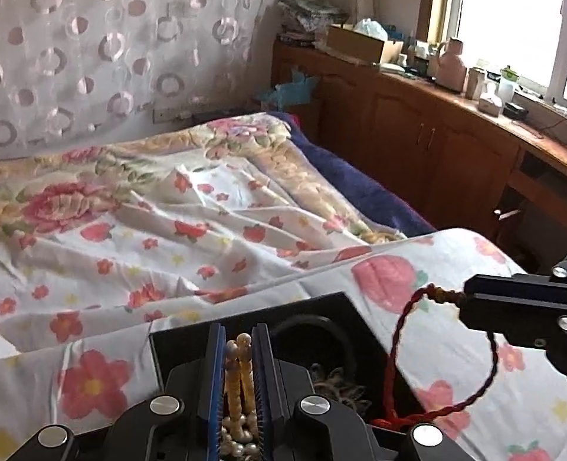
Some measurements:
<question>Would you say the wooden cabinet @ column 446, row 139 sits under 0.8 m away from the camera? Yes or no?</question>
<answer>No.</answer>
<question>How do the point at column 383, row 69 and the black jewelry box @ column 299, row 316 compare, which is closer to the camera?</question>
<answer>The black jewelry box @ column 299, row 316.</answer>
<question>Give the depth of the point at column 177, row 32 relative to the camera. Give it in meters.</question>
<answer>1.66 m.</answer>
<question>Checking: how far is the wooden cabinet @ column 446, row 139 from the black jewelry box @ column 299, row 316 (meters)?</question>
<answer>1.36 m.</answer>
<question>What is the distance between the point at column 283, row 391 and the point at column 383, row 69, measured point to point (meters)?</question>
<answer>1.71 m.</answer>
